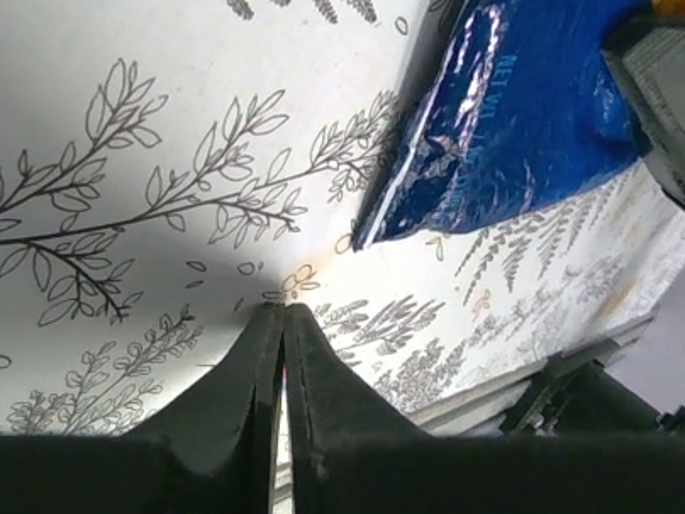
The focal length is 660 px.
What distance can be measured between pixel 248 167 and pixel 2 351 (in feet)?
0.16

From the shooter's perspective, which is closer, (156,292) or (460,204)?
(156,292)

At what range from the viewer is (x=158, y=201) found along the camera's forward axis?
0.338 ft

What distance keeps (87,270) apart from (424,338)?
0.510 feet

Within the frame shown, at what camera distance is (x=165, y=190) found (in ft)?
0.34

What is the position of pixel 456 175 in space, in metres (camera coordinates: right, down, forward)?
(0.027, -0.020, 0.161)

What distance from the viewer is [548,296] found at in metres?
0.34

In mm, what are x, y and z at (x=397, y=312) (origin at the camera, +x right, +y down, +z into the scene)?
(17, 17, 204)

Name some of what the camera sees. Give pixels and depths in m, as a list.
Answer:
- chip bag (546, 56): 0.159 m

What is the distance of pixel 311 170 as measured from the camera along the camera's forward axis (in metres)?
0.13

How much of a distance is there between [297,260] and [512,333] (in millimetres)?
210

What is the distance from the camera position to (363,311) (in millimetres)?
185

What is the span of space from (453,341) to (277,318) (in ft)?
0.47

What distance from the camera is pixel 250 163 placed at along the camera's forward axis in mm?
114

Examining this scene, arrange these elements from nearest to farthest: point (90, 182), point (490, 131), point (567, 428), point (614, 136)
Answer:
point (90, 182), point (490, 131), point (614, 136), point (567, 428)

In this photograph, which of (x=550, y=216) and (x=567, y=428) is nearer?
(x=550, y=216)

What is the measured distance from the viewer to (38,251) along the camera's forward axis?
91 mm

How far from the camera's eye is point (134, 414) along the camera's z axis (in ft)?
0.44
